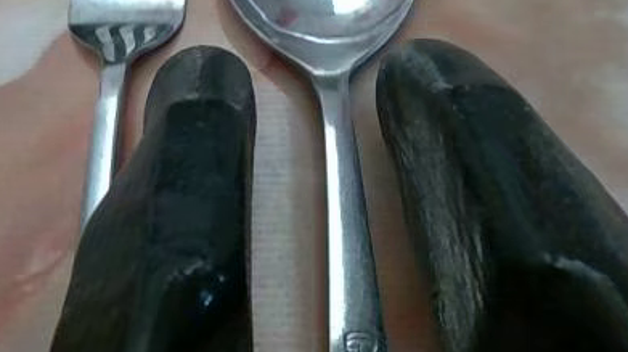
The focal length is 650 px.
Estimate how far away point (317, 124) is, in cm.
11.6
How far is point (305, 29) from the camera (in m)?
0.12
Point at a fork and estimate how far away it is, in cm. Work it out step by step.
Location: (114, 18)
Edges: (69, 29), (177, 29)
Apparent size = 177 - 69 = 108 px
True size: about 2.2 cm
Distance = focal length * true size / apparent size = 650 * 2.2 / 108 = 13.2 cm
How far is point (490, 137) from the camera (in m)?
0.07
